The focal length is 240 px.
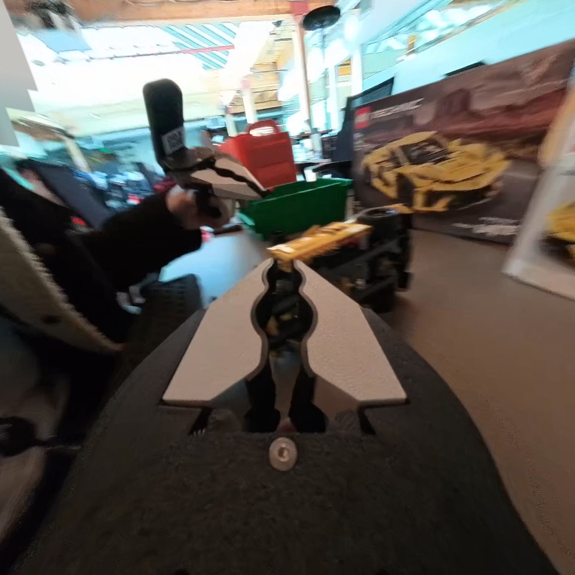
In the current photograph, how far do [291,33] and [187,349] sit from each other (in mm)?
7100

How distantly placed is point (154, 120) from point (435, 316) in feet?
1.40

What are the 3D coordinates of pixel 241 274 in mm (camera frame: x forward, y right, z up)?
(489, -93, 26)

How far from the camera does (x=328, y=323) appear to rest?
8.8cm

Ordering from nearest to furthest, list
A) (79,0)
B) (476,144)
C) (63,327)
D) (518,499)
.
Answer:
(518,499) → (63,327) → (476,144) → (79,0)

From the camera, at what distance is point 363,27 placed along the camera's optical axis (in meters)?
4.47

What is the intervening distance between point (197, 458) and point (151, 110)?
1.247 feet

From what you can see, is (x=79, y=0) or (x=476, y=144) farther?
(x=79, y=0)

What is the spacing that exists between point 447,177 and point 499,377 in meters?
0.39

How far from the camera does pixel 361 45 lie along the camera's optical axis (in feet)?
15.71

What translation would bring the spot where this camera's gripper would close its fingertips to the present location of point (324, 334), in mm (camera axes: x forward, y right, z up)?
(-68, 14, -31)

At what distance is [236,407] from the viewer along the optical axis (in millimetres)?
69

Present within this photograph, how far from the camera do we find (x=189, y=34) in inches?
172.13

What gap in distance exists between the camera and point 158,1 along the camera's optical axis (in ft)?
11.83

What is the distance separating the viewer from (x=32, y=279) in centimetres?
21.8

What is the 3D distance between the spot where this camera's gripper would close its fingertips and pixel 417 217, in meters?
0.50

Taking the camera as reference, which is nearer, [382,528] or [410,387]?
[382,528]

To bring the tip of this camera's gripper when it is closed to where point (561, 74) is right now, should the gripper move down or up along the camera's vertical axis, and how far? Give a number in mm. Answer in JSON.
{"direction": "up", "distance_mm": 257}

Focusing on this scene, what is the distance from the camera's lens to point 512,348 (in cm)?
23.7

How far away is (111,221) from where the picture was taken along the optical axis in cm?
38.8

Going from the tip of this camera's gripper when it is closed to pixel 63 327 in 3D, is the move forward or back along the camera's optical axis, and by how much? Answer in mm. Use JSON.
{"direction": "forward", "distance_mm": 103}

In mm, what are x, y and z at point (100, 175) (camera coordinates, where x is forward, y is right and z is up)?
(4322, -3346, 2004)

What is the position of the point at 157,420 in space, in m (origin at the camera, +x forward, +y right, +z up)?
(0.059, -0.032, -0.033)

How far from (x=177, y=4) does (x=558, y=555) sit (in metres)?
6.00

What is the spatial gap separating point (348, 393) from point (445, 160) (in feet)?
1.79

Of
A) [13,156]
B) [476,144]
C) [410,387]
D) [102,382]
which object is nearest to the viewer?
[410,387]

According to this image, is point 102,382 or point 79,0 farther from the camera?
point 79,0
